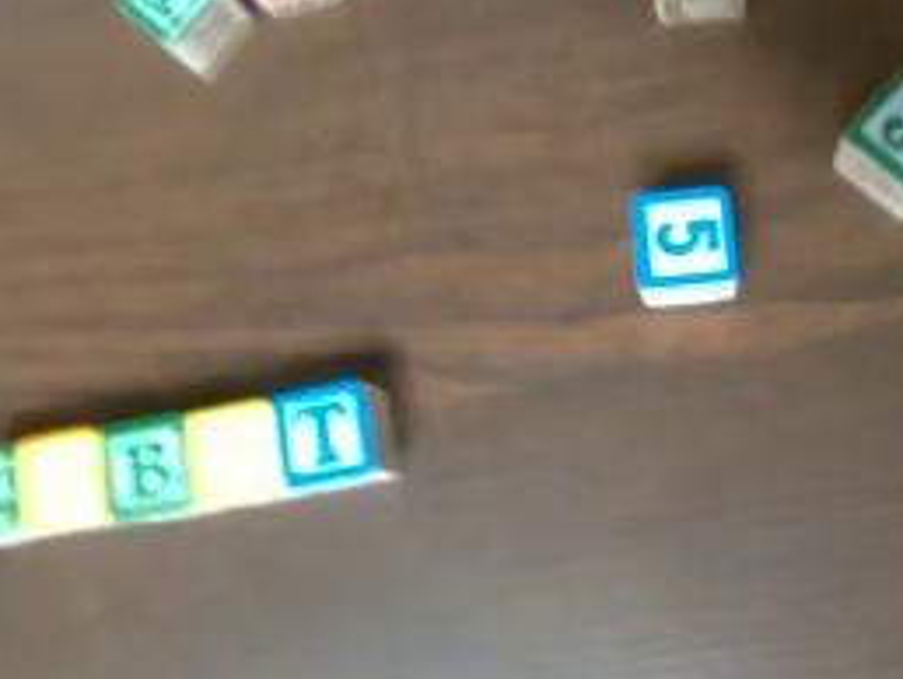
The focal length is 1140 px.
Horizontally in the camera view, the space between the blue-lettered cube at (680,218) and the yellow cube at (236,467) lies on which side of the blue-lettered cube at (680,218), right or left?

Left.

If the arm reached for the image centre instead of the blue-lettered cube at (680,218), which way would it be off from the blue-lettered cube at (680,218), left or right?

Left.

